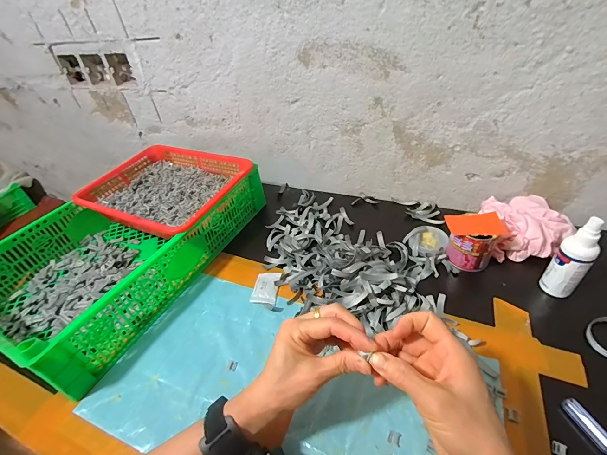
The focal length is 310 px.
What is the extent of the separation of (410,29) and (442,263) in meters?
0.371

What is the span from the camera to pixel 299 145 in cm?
68.3

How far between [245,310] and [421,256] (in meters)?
0.306

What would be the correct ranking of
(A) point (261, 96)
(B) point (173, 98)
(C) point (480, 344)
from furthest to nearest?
(B) point (173, 98)
(A) point (261, 96)
(C) point (480, 344)

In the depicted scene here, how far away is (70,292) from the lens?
0.501 metres

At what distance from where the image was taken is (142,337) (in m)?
0.463

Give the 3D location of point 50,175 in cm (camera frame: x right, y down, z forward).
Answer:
(-98.2, -20.3, 120.6)

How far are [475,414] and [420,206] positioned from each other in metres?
0.462

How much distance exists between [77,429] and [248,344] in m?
0.216

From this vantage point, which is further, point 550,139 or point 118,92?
point 118,92

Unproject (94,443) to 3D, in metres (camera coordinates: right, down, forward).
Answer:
(-0.241, 0.249, 0.358)

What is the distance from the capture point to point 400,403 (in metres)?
0.362

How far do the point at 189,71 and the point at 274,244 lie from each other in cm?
42.3

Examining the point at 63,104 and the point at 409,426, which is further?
the point at 63,104

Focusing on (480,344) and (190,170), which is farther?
(190,170)

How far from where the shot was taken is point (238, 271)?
1.792ft

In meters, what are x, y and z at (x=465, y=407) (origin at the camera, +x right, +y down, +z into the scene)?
(0.122, 0.136, 0.233)

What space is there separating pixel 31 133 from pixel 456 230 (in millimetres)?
1323

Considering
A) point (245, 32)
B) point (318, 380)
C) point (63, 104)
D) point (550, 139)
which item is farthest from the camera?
point (63, 104)

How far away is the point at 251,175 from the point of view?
2.078 feet

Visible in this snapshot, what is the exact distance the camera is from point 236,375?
1.338 feet

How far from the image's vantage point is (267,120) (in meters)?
0.669

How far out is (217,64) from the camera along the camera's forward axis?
63.5 cm
